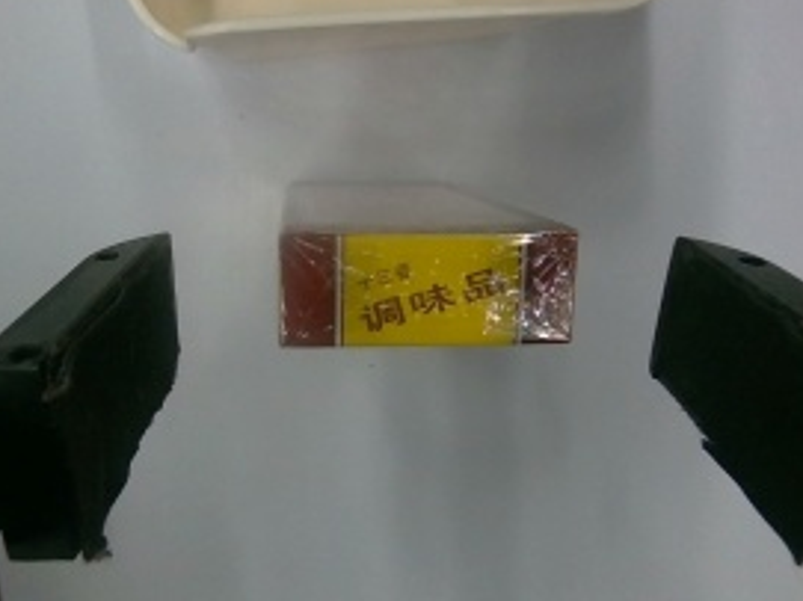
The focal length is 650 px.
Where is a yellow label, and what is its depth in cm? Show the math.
Position in the image: (428, 285)
Opposite edges: (342, 290), (520, 290)
Size in the image = 520 − 342 = 178 px
True size ≈ 3.5 cm
Depth = focal length × true size ÷ size in the image = 650 × 3.5 ÷ 178 = 12.8 cm
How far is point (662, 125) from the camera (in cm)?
25.2
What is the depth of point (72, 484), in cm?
6.7
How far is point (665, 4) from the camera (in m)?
0.245
